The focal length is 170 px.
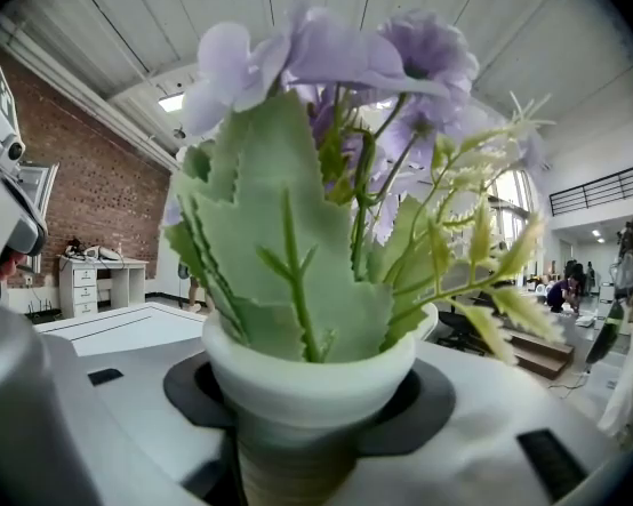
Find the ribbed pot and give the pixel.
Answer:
[304, 377]

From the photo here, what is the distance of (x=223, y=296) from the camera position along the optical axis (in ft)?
0.170

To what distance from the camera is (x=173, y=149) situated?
2432 millimetres

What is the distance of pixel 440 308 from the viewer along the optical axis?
6.703 ft

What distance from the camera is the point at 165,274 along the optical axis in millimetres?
2676

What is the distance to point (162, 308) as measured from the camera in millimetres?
467

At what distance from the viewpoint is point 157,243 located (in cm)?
262.8
